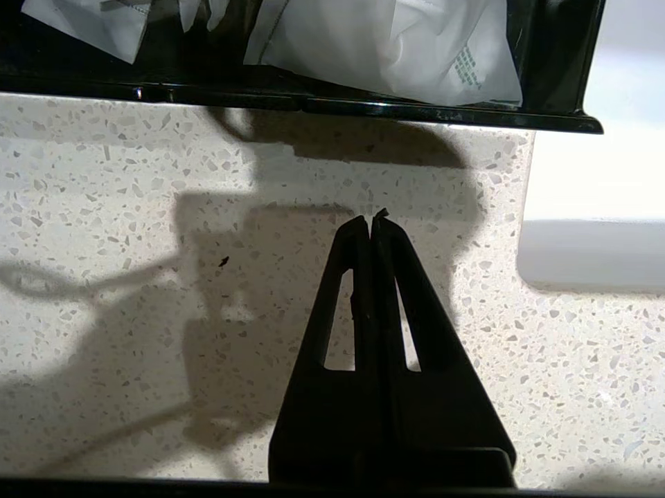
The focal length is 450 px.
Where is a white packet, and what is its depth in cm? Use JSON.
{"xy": [413, 49], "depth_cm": 13.4}
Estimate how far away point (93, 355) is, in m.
0.21
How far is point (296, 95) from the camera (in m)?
0.15
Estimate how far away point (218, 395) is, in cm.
21.5
